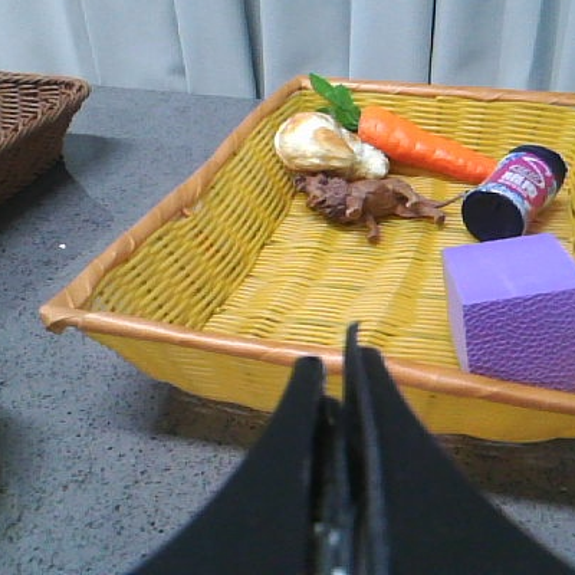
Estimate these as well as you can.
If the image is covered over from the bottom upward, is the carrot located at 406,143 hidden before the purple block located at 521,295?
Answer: no
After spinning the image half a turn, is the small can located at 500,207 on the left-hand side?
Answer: yes
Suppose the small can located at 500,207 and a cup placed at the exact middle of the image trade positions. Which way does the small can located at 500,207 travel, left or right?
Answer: left
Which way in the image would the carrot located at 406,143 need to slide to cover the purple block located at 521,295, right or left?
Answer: right
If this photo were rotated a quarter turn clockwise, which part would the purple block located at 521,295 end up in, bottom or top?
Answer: bottom
